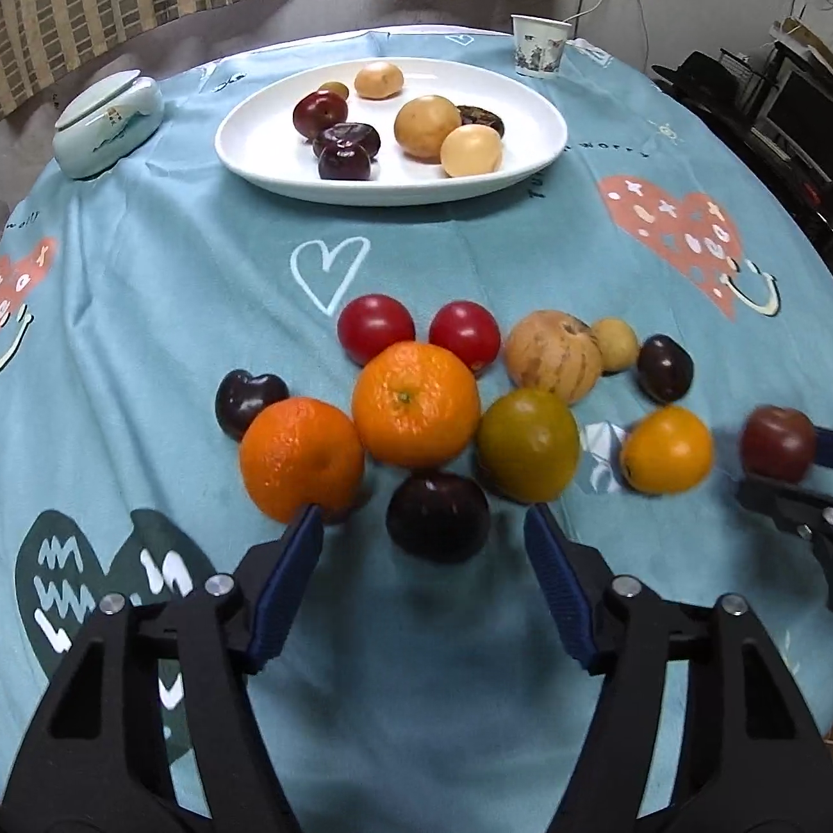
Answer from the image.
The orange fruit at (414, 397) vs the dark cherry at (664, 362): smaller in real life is the dark cherry.
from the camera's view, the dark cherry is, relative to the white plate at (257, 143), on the right.
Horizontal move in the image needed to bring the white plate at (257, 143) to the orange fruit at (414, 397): right.
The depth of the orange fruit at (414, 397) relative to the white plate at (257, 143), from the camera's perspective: closer.
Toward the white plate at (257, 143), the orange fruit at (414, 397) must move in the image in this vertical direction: up.
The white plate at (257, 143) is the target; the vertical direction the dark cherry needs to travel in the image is up.
